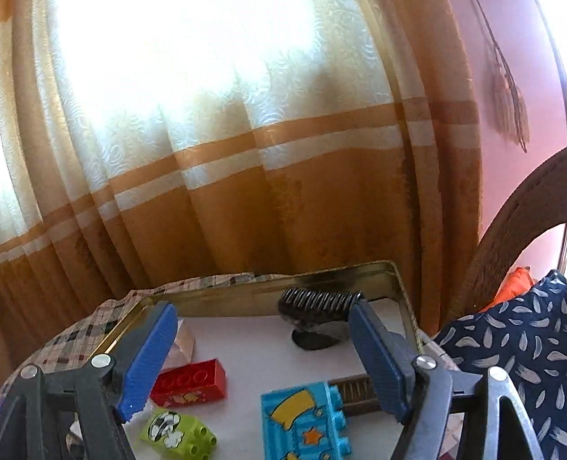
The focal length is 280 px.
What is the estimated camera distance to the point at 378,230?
1.534ft

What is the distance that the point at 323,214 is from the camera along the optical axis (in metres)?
0.45

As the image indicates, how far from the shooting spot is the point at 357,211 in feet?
1.57

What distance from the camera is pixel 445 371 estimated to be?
66 mm

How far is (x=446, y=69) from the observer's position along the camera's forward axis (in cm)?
28.1

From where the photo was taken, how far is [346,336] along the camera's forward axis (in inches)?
8.16

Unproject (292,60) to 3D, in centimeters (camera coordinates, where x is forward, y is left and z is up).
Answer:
(39.2, -1.9, 27.9)

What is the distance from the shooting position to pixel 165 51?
1.166 ft

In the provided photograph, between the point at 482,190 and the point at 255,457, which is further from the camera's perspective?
the point at 482,190

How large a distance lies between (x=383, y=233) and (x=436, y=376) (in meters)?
0.41

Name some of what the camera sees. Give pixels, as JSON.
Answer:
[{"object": "navy patterned cushion", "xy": [549, 353]}]

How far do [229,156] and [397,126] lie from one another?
0.28m

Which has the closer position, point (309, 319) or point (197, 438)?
point (197, 438)

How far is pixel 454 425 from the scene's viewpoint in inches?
4.61

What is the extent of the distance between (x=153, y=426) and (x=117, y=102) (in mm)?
507

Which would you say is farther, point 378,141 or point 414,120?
point 378,141

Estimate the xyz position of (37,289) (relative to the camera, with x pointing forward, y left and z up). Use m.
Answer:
(0.611, 0.792, -0.196)

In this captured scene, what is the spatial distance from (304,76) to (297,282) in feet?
1.13
